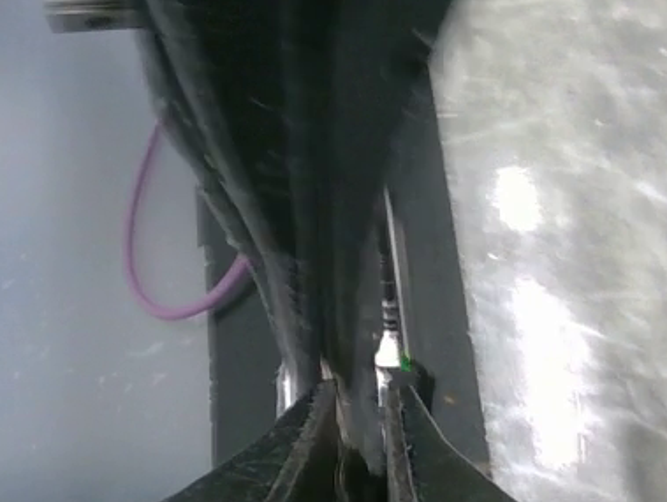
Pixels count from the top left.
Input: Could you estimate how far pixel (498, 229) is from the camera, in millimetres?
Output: 343 millimetres.
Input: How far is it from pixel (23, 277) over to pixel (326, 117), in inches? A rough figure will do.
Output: 19 inches.
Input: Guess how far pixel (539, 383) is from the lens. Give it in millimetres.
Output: 306 millimetres.
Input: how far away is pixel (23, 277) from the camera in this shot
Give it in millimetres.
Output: 537 millimetres.
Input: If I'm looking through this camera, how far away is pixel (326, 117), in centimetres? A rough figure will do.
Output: 12 centimetres.
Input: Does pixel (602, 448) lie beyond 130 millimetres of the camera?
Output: Yes.
